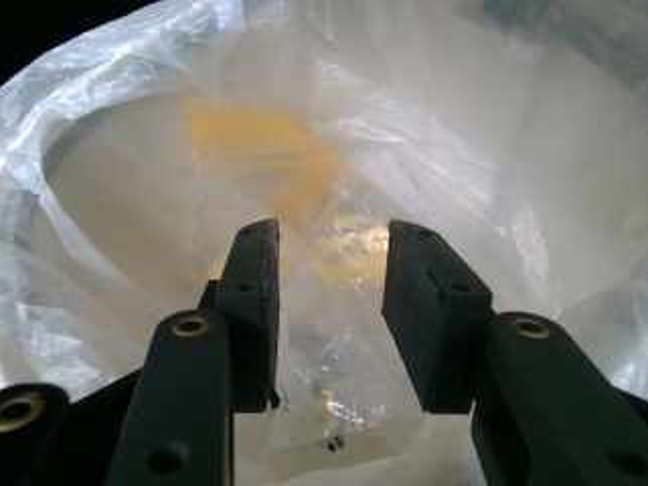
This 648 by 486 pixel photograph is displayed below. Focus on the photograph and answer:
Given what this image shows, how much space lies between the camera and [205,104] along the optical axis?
19.1 cm

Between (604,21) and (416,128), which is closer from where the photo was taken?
(604,21)

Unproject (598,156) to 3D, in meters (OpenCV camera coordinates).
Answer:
(0.097, -0.030, 0.161)

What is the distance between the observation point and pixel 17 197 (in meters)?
0.14

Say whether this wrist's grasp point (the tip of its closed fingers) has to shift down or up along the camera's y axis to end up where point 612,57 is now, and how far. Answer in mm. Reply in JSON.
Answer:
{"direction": "up", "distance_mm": 65}

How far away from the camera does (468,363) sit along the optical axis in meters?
0.08

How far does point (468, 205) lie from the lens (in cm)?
22.1

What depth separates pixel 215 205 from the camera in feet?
0.73

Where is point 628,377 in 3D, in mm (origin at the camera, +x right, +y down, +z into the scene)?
(57, 25, 86)

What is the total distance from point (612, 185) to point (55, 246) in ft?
0.62

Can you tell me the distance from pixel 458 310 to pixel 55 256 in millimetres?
129

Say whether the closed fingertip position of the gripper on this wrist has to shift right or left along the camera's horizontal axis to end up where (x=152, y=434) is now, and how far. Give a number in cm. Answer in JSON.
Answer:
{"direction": "left", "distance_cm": 2.2}

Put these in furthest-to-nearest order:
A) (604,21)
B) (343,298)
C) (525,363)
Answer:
(343,298)
(604,21)
(525,363)

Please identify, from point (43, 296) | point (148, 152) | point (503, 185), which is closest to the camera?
point (43, 296)

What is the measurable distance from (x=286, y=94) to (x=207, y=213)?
72 mm

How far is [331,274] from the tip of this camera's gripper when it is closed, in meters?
0.12

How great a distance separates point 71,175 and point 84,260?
3.2 centimetres

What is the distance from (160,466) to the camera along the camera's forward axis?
0.161ft

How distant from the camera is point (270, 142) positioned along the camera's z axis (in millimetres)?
226

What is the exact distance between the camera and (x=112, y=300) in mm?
160

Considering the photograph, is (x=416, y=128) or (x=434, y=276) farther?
(x=416, y=128)

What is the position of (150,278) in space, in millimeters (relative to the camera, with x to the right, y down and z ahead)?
(-81, 17, 201)

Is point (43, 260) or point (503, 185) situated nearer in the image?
point (43, 260)

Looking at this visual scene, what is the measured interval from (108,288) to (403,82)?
161mm

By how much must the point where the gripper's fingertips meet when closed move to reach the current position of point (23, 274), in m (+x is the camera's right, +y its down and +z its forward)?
(-0.091, 0.003, 0.012)

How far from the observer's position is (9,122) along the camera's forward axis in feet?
0.51

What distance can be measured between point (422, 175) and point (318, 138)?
0.192 ft
